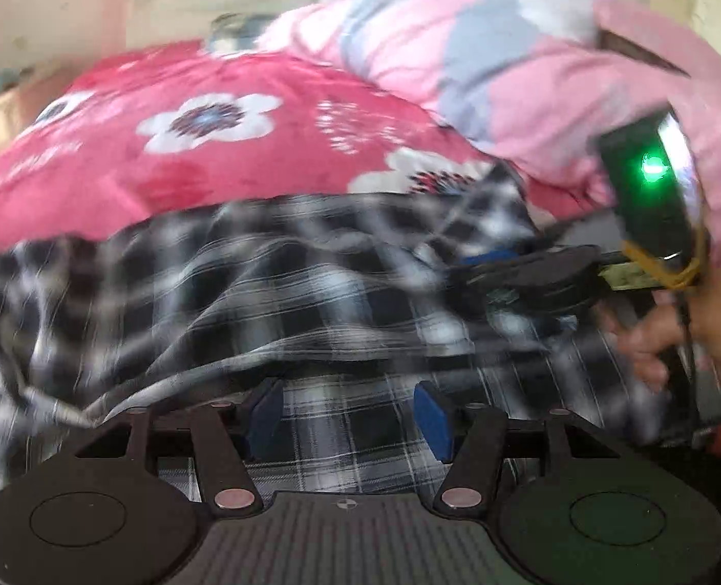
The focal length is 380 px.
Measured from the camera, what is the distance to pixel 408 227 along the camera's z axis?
0.33 metres

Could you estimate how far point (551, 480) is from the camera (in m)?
0.06

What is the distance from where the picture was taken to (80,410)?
18.3cm

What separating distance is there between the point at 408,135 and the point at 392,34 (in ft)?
0.64

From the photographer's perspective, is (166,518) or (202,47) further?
(202,47)

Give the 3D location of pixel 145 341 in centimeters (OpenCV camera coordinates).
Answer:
(-14.1, 3.2, 22.3)

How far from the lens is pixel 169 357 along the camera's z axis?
8.54 inches

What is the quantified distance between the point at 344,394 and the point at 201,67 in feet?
2.80

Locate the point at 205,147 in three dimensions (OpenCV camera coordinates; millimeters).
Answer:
(-200, -189, 445)

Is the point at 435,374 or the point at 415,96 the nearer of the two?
the point at 435,374

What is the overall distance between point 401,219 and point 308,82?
18.16 inches

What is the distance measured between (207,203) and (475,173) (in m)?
0.31

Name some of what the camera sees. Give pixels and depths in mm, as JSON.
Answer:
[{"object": "black-and-white plaid garment", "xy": [255, 289], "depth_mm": 259}, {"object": "red flowered bedspread", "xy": [204, 151], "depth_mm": 436}]

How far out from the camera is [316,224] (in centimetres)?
31.8

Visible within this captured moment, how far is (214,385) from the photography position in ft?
0.67

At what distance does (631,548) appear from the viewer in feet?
0.13

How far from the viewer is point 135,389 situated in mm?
197
